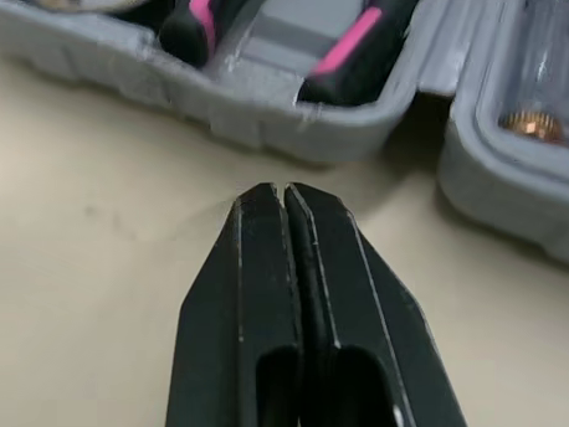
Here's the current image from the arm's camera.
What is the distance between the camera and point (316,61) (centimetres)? Approx. 12.1 cm.
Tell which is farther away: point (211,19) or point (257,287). Point (211,19).
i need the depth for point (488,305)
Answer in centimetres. Approx. 9.7 cm.
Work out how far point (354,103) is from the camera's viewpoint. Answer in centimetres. Approx. 10.6 cm.
